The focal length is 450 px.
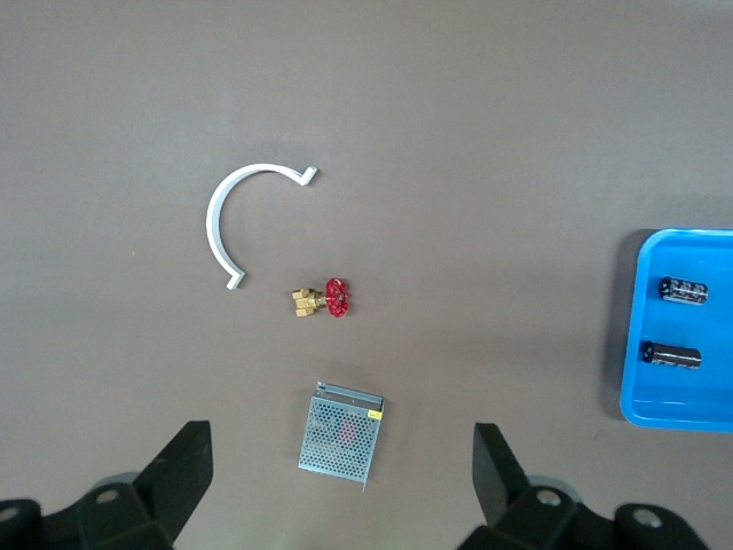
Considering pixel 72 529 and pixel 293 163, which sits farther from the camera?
pixel 293 163

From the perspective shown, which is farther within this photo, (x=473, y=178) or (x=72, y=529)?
(x=473, y=178)

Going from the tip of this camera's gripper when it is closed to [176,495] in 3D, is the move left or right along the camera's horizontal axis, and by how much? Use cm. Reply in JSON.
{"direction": "left", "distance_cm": 4.4}

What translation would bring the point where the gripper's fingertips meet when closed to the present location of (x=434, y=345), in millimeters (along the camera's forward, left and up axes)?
(455, -100, -29)

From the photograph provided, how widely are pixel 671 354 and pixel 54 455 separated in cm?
91.0

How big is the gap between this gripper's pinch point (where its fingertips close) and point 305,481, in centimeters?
56.4

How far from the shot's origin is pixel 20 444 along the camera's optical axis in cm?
69.0

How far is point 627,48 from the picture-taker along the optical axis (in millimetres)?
544

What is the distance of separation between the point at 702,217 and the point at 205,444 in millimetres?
656

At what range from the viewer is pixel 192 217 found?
61.6 cm

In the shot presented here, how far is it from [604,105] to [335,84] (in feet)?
1.127

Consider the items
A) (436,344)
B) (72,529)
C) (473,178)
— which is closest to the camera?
(72,529)

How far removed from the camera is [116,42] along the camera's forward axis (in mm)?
587

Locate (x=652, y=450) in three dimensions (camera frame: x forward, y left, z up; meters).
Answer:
(0.621, -0.398, -0.241)

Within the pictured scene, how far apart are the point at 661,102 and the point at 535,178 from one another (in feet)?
0.578

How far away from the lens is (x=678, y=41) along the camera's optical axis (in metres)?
0.539

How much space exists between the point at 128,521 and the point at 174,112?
61.2 centimetres

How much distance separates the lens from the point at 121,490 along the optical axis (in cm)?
10.7

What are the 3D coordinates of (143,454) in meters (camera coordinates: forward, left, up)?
(0.678, 0.349, -0.269)

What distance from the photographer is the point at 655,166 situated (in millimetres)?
563

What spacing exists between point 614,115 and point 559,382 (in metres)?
0.358

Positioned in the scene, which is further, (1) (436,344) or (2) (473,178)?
(1) (436,344)

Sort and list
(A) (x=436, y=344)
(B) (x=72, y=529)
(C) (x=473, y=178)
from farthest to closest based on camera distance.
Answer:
(A) (x=436, y=344) → (C) (x=473, y=178) → (B) (x=72, y=529)

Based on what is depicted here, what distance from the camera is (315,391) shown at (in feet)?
2.105

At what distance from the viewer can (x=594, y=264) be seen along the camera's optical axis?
0.587 meters

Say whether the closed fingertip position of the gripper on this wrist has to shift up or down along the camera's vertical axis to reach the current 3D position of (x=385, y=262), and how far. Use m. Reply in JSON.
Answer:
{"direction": "up", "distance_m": 0.085}

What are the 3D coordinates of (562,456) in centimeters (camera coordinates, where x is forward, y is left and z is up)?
(63.1, -27.6, -25.3)
